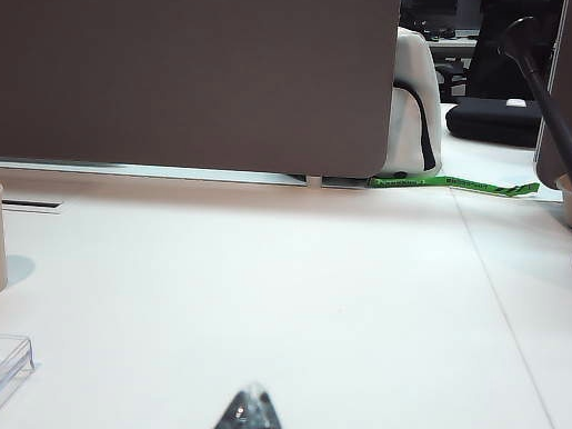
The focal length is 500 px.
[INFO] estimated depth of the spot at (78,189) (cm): 72
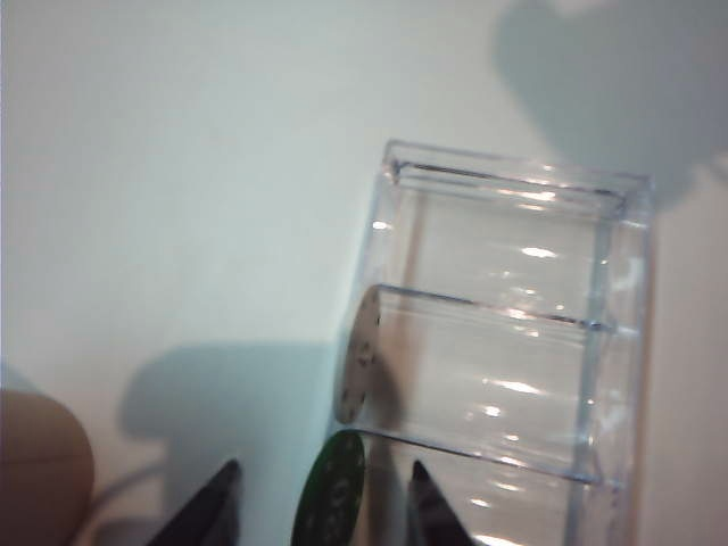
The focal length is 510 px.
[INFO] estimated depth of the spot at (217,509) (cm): 8
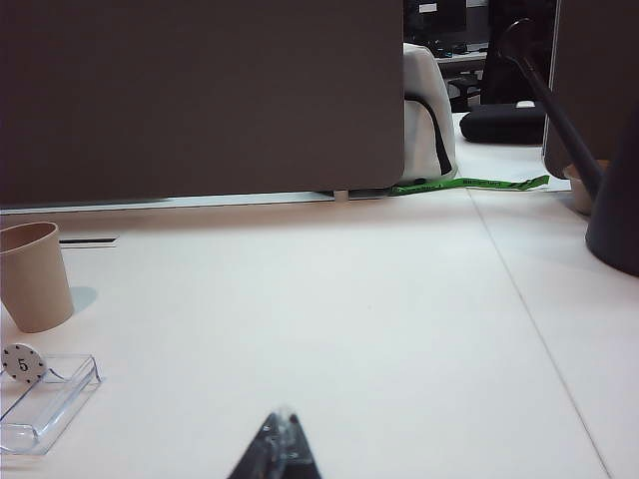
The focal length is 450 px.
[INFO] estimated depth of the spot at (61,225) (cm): 74
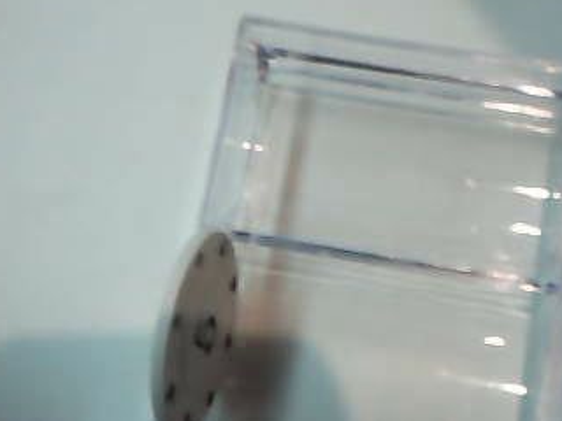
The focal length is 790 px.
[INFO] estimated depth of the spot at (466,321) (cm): 17
